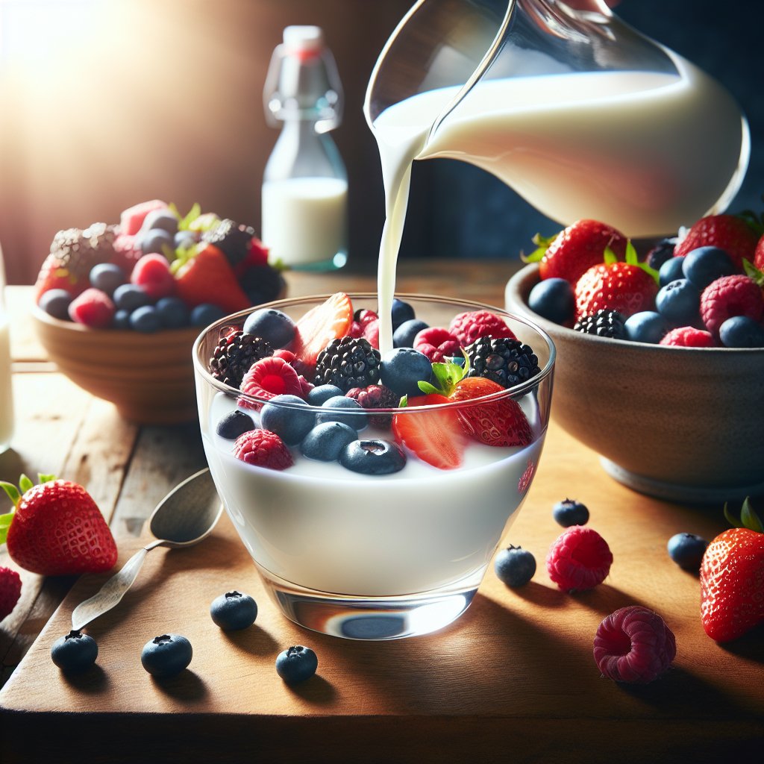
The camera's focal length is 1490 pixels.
The strawberry at (483,414) and the metal spoon: which is further from the camera? Tell me briefly.
Answer:
The metal spoon sits farther back.
Depth reading at the bottle with milk at (305,157)? I need it in metres. Tell me briefly.
Answer:
Roughly 1.017 m.
How far away does the ceramic bowl at (127,367) sit from the point where this was shot? I need it in metres. Tell me briefly.
Answer:
Its depth is about 0.674 m.
Depth reading at the red strawberry at (577,250)? I need it in metres. Tell me briefly.
Answer:
0.639 m.
whether the point at (160,521) is farther from the viewer than the point at (639,78)
(yes/no)
Answer:
No
Work out how far the raspberry at (634,645) is from the camera's viewpoint. I need it in metres. Tell me briefly.
Answer:
Depth: 0.497 m.
